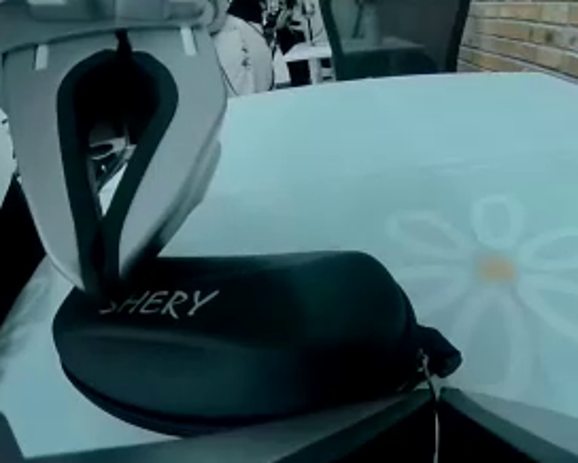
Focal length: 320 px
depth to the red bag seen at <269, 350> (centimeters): No red bag in this image.
estimated depth of the case seen at <241, 332> (centimeters): 10
